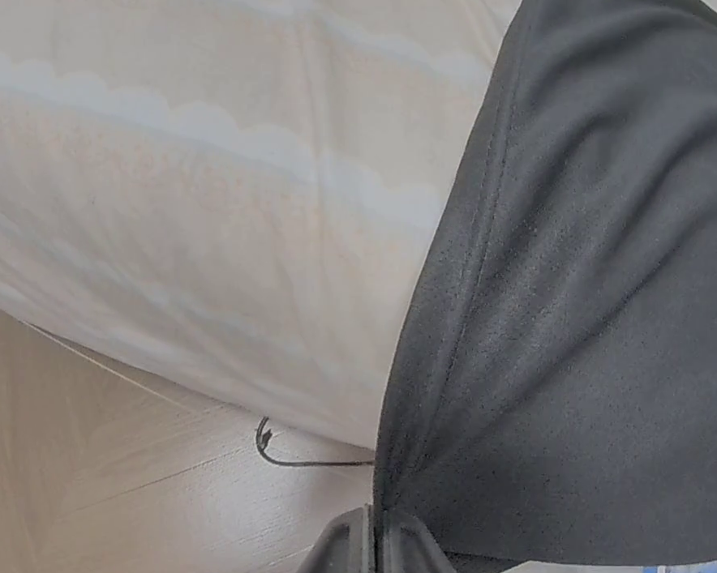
From the viewpoint of this photo, the surface at [331, 104] is 14.7 centimeters away.
Out of the surface at [213, 374] and the surface at [154, 466], the one further from the camera is the surface at [154, 466].
From where the picture was taken, the surface at [65, 232] is about 16.0 centimeters away.
